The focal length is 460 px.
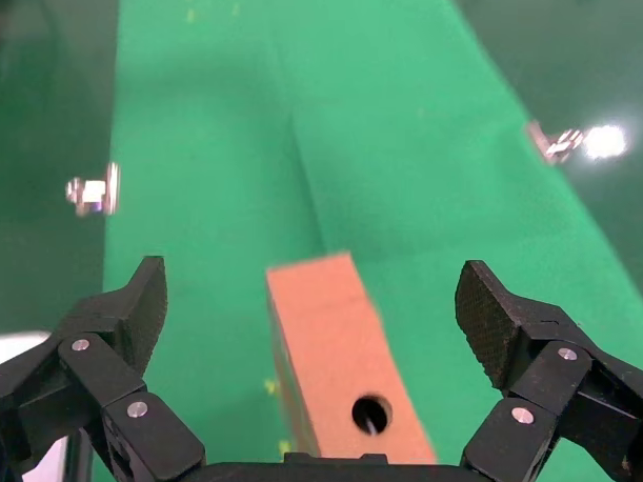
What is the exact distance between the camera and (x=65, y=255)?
2.015 ft

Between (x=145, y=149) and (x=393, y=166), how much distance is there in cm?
37.4

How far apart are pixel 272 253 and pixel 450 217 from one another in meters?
0.235

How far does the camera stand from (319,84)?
755mm

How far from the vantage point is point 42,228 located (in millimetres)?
641

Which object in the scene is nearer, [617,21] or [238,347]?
[238,347]

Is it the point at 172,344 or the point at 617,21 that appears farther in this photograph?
the point at 617,21

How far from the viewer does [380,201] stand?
625mm

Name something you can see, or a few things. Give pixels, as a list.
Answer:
- box (332, 336)

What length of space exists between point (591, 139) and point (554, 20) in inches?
10.88

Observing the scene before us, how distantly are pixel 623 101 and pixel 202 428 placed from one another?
2.407ft

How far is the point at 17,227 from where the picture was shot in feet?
2.119

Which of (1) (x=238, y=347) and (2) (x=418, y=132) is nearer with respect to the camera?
(1) (x=238, y=347)

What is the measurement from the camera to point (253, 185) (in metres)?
0.644

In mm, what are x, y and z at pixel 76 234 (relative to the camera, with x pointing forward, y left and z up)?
(632, 353, 10)

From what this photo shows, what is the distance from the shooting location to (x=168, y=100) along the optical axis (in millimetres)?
748

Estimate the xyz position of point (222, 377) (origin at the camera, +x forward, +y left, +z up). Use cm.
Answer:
(49.7, 11.0, -15.0)

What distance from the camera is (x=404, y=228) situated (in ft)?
1.969
